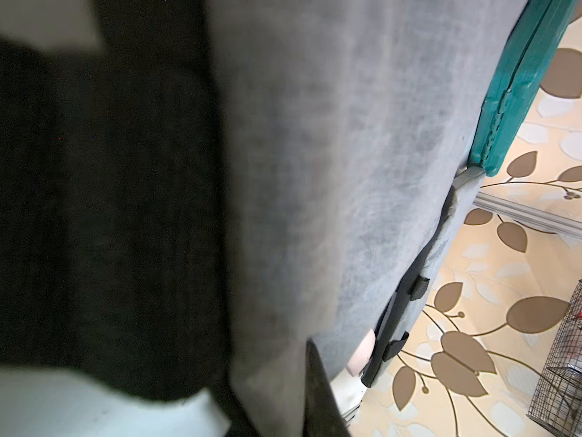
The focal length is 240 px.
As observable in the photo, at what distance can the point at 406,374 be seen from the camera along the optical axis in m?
0.732

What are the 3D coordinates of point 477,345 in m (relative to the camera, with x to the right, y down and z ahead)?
(0.528, 0.335, 0.697)

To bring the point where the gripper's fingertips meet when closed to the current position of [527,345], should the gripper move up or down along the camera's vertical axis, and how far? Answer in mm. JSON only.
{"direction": "down", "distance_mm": 266}

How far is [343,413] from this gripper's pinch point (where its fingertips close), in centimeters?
57.2

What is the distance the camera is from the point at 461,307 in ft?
2.452

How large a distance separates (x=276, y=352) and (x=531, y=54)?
0.481 metres

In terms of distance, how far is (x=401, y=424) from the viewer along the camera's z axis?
69.0cm

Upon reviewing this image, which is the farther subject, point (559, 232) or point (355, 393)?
point (559, 232)

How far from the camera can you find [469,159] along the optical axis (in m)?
0.493

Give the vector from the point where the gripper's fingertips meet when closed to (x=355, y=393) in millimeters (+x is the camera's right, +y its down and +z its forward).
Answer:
(152, 331, 475)

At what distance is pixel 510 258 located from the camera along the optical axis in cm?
75.1

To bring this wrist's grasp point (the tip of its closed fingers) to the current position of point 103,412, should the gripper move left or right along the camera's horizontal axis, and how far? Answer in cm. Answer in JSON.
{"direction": "left", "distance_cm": 6.6}

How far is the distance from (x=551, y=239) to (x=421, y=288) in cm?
69.1

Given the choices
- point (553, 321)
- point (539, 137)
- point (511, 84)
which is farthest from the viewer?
point (553, 321)

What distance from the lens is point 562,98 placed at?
0.491m

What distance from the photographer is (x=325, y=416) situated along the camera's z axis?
0.061m

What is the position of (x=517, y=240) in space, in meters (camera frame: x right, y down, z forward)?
(0.702, 0.064, 0.762)

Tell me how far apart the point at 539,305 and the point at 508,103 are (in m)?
0.615

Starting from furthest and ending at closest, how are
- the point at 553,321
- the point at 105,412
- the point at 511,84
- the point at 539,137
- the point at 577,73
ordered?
the point at 553,321 > the point at 539,137 > the point at 577,73 > the point at 511,84 > the point at 105,412

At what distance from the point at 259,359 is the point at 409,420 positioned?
867 mm

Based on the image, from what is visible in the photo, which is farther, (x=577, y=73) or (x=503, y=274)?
(x=503, y=274)

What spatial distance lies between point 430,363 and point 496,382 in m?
0.152

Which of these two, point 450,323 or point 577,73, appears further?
point 450,323

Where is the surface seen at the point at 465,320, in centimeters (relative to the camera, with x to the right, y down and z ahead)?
(51.7, 28.4, 73.1)

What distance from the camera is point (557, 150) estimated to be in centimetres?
57.7

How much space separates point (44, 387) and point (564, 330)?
963 mm

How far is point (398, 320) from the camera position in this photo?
15.51 inches
